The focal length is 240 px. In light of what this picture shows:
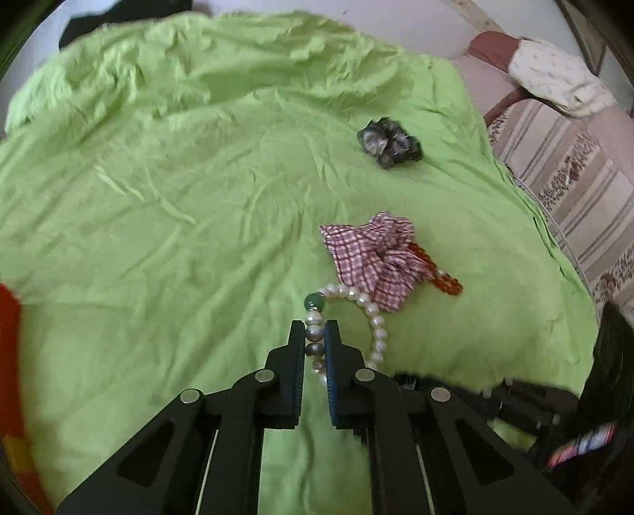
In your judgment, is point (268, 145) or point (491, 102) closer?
point (268, 145)

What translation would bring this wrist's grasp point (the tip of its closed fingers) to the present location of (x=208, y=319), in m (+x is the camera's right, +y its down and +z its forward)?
(-0.064, -0.002, 0.003)

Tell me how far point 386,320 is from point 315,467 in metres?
0.11

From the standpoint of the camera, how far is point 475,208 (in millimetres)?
317

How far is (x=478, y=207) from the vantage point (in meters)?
0.32

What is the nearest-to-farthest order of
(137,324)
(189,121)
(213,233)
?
1. (137,324)
2. (213,233)
3. (189,121)

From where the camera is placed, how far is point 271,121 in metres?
0.29

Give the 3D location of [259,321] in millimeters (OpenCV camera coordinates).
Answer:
(-34, 34, 143)

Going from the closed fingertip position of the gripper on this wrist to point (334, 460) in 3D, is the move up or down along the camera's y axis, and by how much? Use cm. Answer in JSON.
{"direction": "down", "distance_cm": 7.5}

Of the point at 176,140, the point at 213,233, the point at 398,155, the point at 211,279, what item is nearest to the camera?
the point at 211,279

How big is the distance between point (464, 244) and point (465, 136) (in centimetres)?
27.3

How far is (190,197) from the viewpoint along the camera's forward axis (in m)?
0.18

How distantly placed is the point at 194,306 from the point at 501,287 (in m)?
0.31

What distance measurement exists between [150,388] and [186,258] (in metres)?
0.09

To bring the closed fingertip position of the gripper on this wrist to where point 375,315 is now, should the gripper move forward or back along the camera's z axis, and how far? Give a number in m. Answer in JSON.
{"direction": "forward", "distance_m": 0.029}

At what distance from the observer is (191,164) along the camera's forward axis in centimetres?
20.8

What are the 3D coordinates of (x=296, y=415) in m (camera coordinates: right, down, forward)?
(-0.006, 0.045, 0.064)

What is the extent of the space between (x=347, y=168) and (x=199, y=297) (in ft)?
0.72

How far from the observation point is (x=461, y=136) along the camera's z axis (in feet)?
1.17

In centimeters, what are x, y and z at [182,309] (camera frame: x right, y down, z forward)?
(-8.1, 2.7, 13.2)

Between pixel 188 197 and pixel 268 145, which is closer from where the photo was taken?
pixel 188 197

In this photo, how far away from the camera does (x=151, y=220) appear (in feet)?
0.53

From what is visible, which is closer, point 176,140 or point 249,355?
point 249,355

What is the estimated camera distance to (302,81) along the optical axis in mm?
303

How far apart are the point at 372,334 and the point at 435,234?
0.532 feet

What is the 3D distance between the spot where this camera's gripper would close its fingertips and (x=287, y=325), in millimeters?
23

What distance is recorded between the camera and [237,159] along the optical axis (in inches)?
9.10
